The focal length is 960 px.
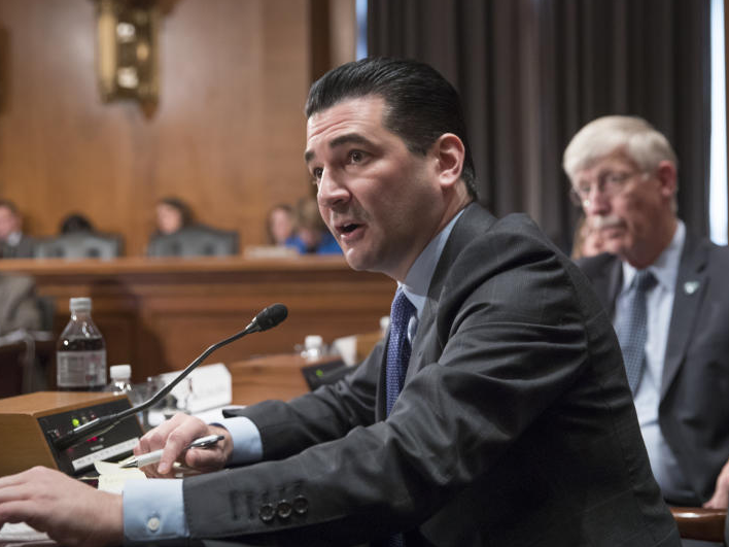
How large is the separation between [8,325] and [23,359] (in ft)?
0.91

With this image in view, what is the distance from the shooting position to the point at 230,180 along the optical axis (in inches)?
333

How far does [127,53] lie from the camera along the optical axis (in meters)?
8.47

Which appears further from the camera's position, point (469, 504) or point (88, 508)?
point (469, 504)

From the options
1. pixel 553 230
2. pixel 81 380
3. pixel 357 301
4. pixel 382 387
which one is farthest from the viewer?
pixel 553 230

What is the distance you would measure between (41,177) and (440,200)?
8.07m

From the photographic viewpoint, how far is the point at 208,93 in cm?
850

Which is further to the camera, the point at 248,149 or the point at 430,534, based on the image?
the point at 248,149

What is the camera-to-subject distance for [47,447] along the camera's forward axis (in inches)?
57.6

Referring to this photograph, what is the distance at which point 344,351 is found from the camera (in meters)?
2.91

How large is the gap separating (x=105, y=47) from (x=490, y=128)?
3.44m

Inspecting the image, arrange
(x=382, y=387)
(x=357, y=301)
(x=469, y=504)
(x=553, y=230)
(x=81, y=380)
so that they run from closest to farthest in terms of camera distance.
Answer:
(x=469, y=504) < (x=382, y=387) < (x=81, y=380) < (x=357, y=301) < (x=553, y=230)

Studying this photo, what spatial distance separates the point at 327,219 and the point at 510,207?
20.8ft

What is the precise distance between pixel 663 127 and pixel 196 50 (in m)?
4.04

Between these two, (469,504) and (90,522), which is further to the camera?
(469,504)

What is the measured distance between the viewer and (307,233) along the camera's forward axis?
7.05m

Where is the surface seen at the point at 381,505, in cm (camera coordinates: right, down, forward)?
(2, 26, 110)

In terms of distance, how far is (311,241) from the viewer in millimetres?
7018

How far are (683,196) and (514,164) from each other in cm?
132

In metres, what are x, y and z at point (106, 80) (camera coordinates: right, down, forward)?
(-2.28, -1.70, 8.43)

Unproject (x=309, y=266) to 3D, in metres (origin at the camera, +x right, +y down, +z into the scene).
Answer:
(-0.28, -0.04, 4.96)

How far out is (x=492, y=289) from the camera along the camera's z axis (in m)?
1.27

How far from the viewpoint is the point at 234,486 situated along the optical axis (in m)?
1.10
